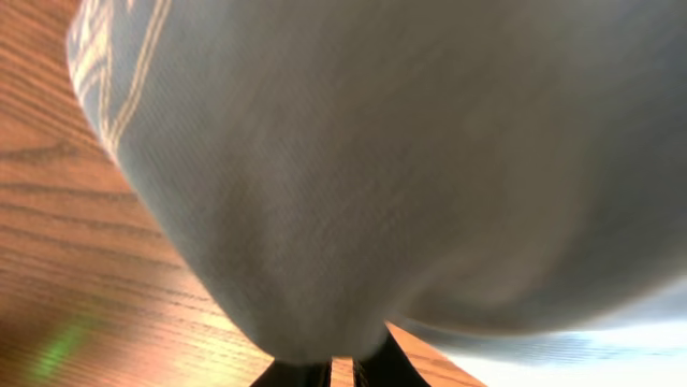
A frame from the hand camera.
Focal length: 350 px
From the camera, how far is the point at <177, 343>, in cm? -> 15.6
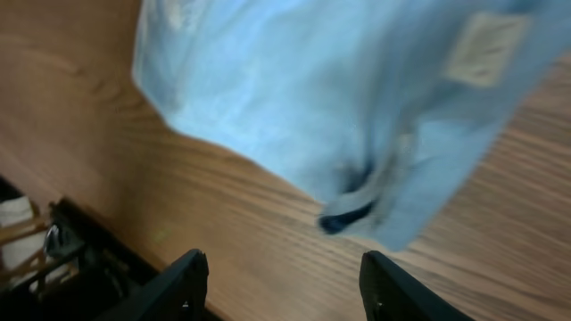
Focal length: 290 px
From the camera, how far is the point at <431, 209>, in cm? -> 17.1
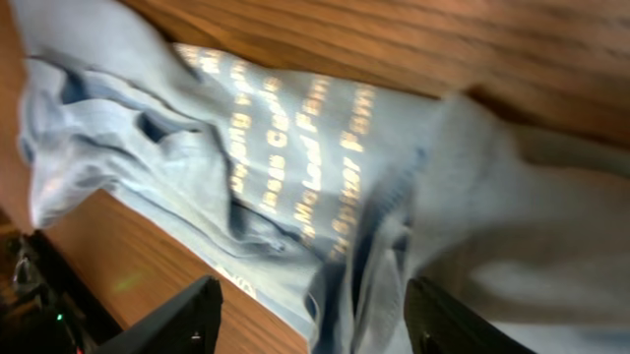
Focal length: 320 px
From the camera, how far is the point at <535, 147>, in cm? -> 10.6
